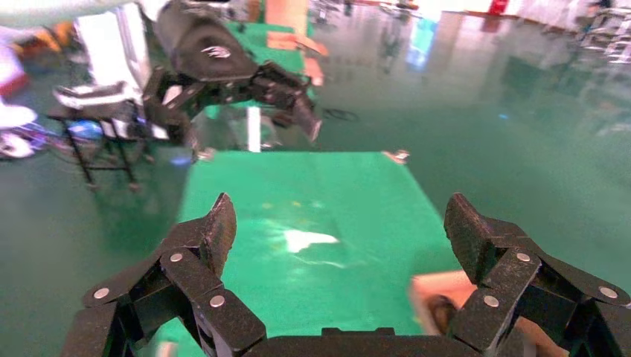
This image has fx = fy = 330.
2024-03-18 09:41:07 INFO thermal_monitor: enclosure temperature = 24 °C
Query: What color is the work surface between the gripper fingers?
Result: Bright green
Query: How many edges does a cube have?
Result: 12 edges
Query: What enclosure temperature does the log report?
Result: 24 °C
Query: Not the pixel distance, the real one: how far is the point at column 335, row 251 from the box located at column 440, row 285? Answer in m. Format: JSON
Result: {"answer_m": 0.204}
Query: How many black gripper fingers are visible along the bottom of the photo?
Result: There are two black gripper fingers.
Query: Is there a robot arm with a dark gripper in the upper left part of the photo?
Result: Yes, a robot arm with a dark gripper is there.
